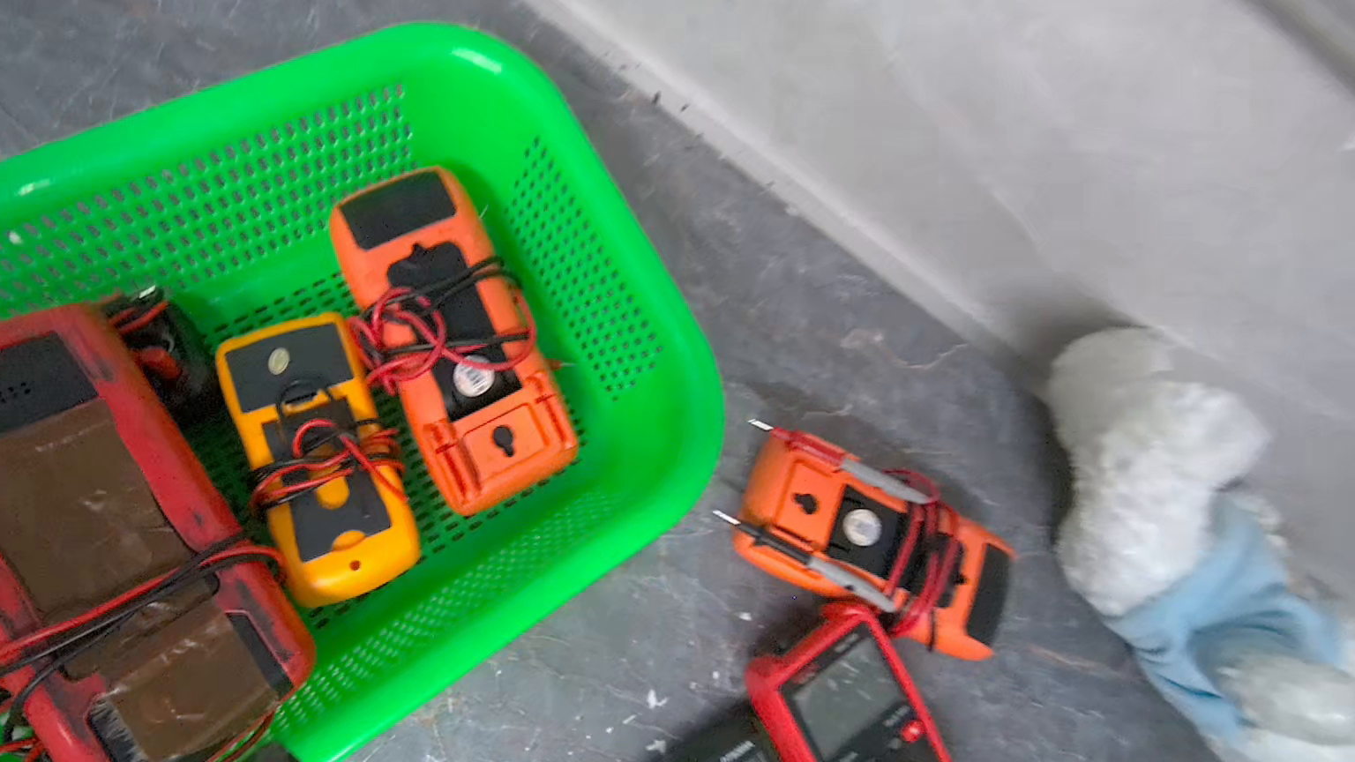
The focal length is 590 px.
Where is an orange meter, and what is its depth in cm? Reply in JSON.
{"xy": [443, 329], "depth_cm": 30.2}
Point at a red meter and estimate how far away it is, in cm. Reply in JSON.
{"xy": [836, 700], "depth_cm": 32.5}
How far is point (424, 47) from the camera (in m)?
0.295
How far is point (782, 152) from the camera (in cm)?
45.2
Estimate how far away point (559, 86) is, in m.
0.419
